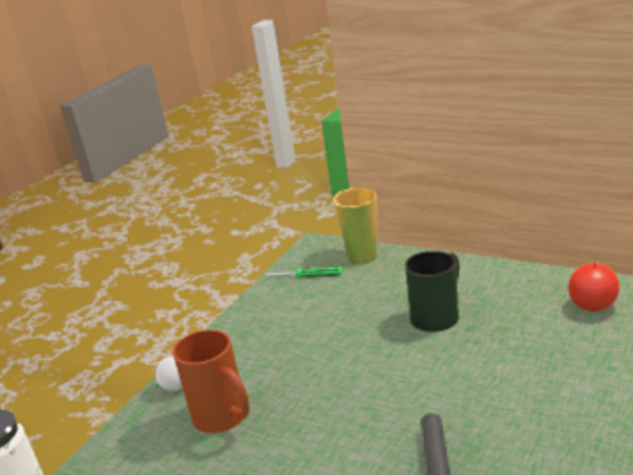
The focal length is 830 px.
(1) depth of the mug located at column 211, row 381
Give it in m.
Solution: 0.96 m.
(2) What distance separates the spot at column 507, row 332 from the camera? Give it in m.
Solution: 1.10 m.
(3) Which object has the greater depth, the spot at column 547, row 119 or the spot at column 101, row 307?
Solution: The spot at column 101, row 307.
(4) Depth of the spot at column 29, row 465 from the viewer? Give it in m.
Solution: 0.85 m.
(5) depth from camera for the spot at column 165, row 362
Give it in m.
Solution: 1.07 m.
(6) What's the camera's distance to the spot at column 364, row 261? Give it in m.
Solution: 1.31 m.
